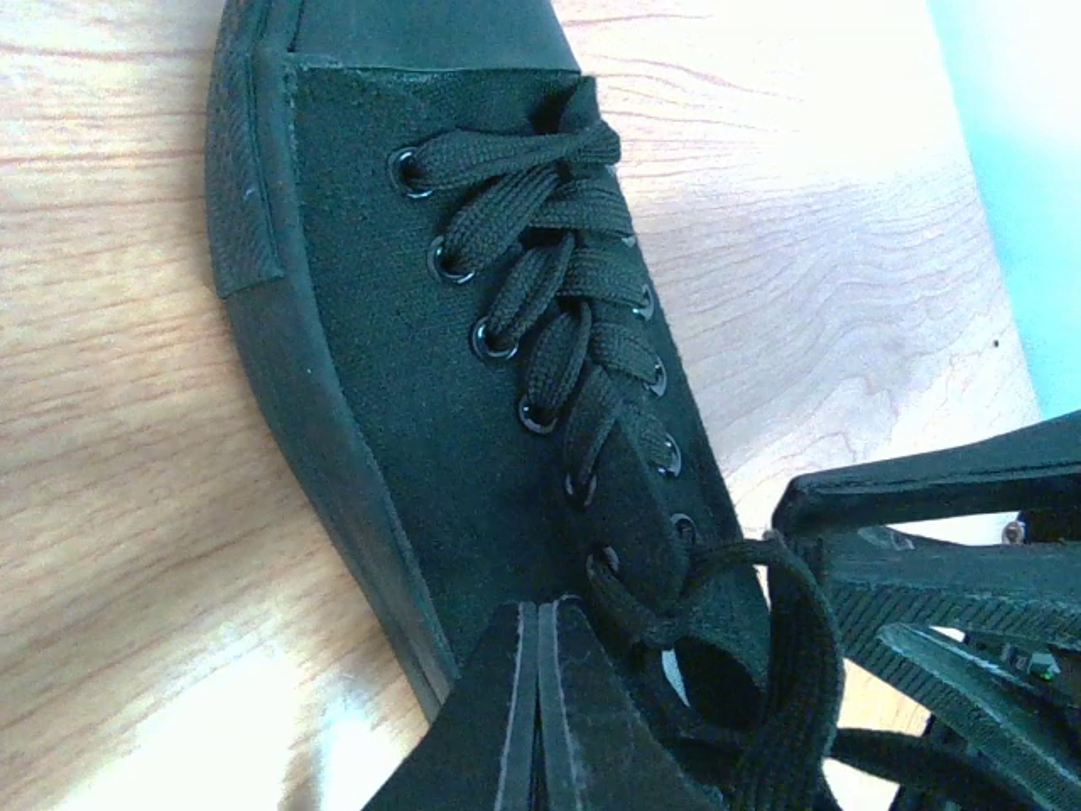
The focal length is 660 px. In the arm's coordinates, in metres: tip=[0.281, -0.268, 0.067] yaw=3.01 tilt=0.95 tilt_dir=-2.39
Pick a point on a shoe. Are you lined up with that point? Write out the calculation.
Shoe: pixel (460, 355)
Where the gripper would land if it went straight down: (408, 629)
Gap right in the image ≈ 0.000 m
Gap up in the image ≈ 0.049 m
Image right, in the arm's axes = (cos(yaw), sin(yaw)) = (cos(3.01), sin(3.01)) = (-0.991, 0.131)
Image up, in the arm's axes = (-sin(yaw), cos(yaw)) = (-0.131, -0.991)
Move = gap right × image right + gap up × image up = 0.000 × (-0.991, 0.131) + 0.049 × (-0.131, -0.991) = (-0.006, -0.049) m
New position = tip + move = (0.281, -0.268) + (-0.006, -0.049) = (0.275, -0.317) m
Distance to move = √((-0.006)² + (-0.049)²) = 0.049 m
Lined up (within 0.02 m)? 0.049 ≥ 0.02, so no
